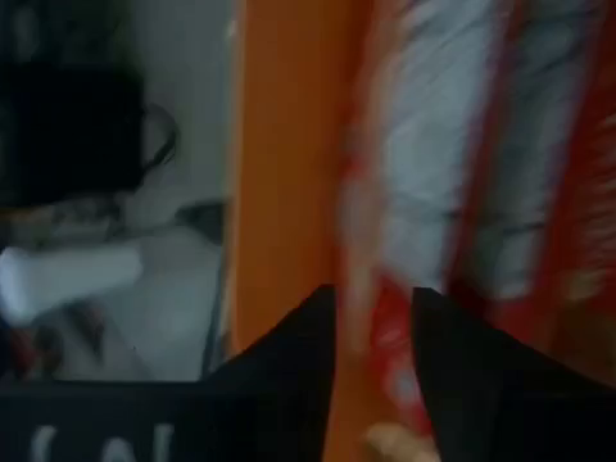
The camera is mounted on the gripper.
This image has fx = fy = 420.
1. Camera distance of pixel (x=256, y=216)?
It's roughly 158 millimeters from the lens.
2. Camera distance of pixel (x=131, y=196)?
It's roughly 2309 millimeters from the lens.
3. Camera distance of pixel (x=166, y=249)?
It's roughly 2152 millimeters from the lens.
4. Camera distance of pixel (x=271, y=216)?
It's roughly 163 millimeters from the lens.
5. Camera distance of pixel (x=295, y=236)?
It's roughly 171 millimeters from the lens.
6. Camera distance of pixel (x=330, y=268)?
It's roughly 183 millimeters from the lens.
